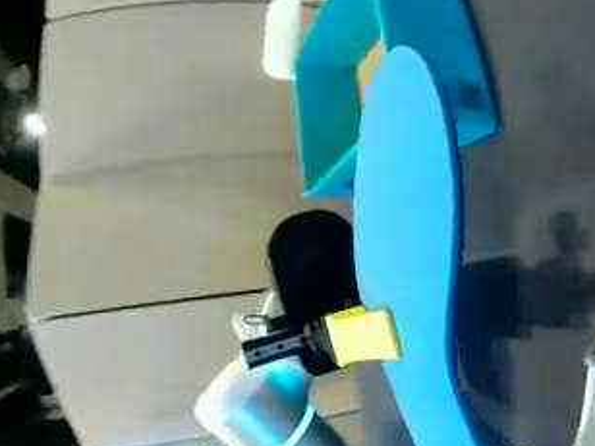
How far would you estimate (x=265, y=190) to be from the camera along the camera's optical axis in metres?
1.894

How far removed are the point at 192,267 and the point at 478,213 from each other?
1361mm

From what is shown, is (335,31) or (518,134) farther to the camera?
(335,31)

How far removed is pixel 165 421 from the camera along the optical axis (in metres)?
1.723

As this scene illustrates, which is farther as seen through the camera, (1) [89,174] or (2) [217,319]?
(1) [89,174]

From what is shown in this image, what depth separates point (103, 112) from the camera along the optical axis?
1745 millimetres

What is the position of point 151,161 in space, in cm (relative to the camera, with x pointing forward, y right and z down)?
(185.3, -69.6, -31.7)

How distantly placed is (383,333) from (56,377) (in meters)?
1.854

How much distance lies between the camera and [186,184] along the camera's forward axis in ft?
6.011

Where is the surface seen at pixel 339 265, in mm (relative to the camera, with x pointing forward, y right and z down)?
(283, 29, 30)

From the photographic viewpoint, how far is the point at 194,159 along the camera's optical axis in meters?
1.903

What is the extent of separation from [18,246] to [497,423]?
609.4 centimetres

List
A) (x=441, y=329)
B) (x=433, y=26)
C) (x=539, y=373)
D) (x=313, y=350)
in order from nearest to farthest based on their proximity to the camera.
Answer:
(x=441, y=329), (x=313, y=350), (x=539, y=373), (x=433, y=26)

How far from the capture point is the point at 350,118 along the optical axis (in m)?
0.808

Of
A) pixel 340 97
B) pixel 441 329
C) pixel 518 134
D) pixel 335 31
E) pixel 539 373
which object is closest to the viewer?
pixel 441 329

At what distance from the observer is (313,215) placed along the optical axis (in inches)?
11.55

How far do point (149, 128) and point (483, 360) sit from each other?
1.770 m

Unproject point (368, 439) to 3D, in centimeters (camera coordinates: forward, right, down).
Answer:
(89.3, 16.7, 53.3)

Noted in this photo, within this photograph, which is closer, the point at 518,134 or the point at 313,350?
the point at 313,350

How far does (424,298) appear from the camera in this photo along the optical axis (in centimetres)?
14.7

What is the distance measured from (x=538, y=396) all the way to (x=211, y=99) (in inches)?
72.24

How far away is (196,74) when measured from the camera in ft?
6.019

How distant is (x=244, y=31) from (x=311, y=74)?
4.178ft
